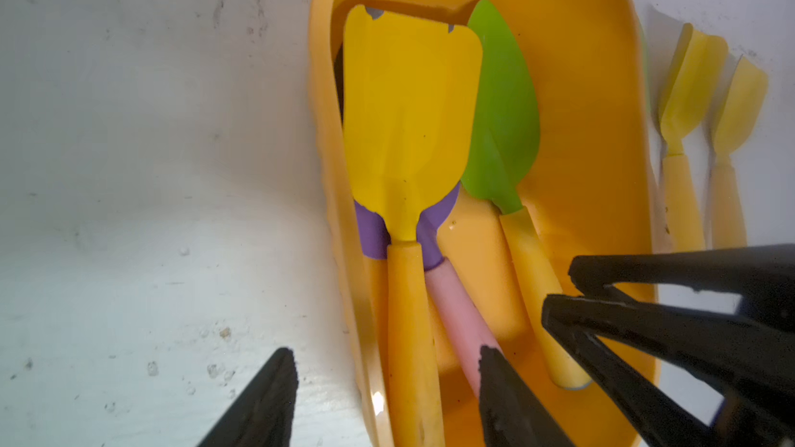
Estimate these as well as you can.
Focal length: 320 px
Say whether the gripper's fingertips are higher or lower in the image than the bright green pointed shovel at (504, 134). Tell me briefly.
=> In the image, the gripper's fingertips appear lower than the bright green pointed shovel at (504, 134).
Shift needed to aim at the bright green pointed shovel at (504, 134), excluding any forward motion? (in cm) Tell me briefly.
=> Jog 6.7 cm right and 2.3 cm up.
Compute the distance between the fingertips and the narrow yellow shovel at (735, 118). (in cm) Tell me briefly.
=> My estimate: 43.4 cm.
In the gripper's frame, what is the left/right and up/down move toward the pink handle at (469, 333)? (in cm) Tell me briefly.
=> It's 3.9 cm right and 5.4 cm down.
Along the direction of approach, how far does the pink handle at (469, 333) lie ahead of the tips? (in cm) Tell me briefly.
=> The pink handle at (469, 333): 5.5 cm.
